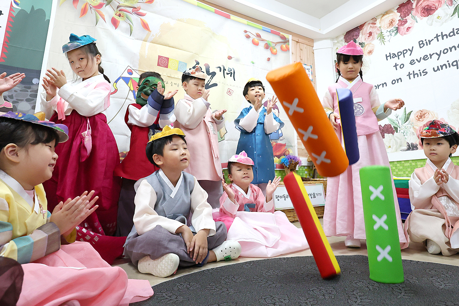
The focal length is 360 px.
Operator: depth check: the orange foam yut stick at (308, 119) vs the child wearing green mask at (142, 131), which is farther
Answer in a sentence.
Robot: Ranking the orange foam yut stick at (308, 119) and the child wearing green mask at (142, 131) by depth, the farther comes out as the child wearing green mask.
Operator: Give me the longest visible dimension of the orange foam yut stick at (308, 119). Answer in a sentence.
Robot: Based on the photo, the length of the orange foam yut stick at (308, 119) is estimated at 39 cm.
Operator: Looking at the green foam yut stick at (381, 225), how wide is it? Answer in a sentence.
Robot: From the image, the width of the green foam yut stick at (381, 225) is estimated at 11 cm.
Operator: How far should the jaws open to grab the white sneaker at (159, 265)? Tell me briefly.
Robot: The white sneaker at (159, 265) has a width of 9 cm.
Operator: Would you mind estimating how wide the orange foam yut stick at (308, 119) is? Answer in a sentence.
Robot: To fit around the orange foam yut stick at (308, 119), the fingers should spread 11 cm.
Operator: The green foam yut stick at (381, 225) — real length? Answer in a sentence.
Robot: The true length of the green foam yut stick at (381, 225), not its pixel size, is 42 cm.
